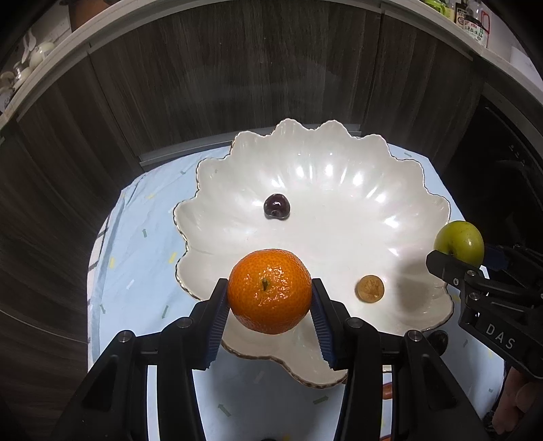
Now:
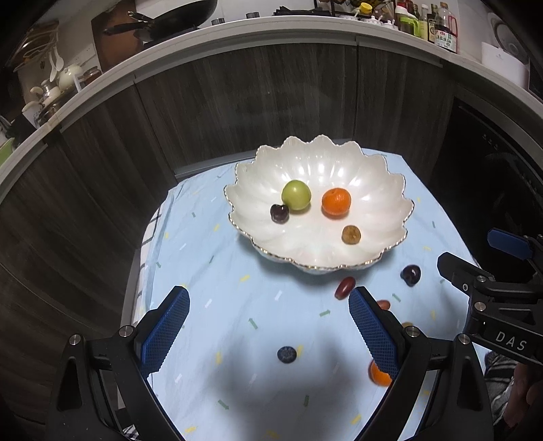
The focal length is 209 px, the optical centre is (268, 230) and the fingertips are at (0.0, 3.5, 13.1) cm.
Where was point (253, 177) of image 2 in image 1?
[227, 181]
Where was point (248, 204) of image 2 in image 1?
[215, 229]
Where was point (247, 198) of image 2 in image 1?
[214, 218]
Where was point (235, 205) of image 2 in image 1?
[190, 239]
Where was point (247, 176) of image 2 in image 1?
[217, 181]
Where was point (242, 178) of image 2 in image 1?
[208, 186]
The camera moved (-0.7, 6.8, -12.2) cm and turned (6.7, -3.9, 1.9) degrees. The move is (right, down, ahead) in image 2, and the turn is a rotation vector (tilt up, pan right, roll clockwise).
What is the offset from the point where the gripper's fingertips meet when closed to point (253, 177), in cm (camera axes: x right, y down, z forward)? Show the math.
Same point in image 1: (227, 181)
Lens distortion: small
Corrected for the turn = (227, 181) rotated by (-6.7, 3.9, -1.9) degrees = (241, 208)
Shift in y = 208 - 177 = 31 px
Pixels from centre = 208 - 230 = -22 px
Depth = (focal length · move down - pixels from centre · move ahead) / shift = (209 · 6.8 - (-22) · (-12.2)) / 31 = (1421.2 - 268.4) / 31 = 1152.8 / 31 = 37.2 cm
Right of the camera ≈ -2.7 cm
Down from the camera ≈ -9.7 cm
From the fingertips = (right, down, depth) - fingertips = (-2.7, -9.7, 37.2) - (0.0, 3.5, 13.1) = (-2.7, -13.2, 24.1) cm
Would the fingertips close on that exact spot? no
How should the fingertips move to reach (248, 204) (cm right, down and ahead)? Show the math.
Same point in image 1: (215, 229)
Lens distortion: small
Corrected for the turn = (215, 229) rotated by (-6.7, 3.9, -1.9) degrees = (230, 255)
Shift in y = 255 - 204 = 51 px
Pixels from centre = 255 - 230 = 25 px
Depth = (focal length · move down - pixels from centre · move ahead) / shift = (209 · 6.8 - 25 · (-12.2)) / 51 = (1421.2 - (-305)) / 51 = 1726.2 / 51 = 33.8 cm
Right of the camera = (x - centre x) · depth / focal length = (248 - 268) · 33.8 / 209 = -3.2 cm
Down from the camera = (y - centre y) · depth / focal length = (204 - 230) · 33.8 / 209 = -4.2 cm
From the fingertips = (right, down, depth) - fingertips = (-3.2, -4.2, 33.8) - (0.0, 3.5, 13.1) = (-3.2, -7.7, 20.7) cm
Would the fingertips close on that exact spot? no
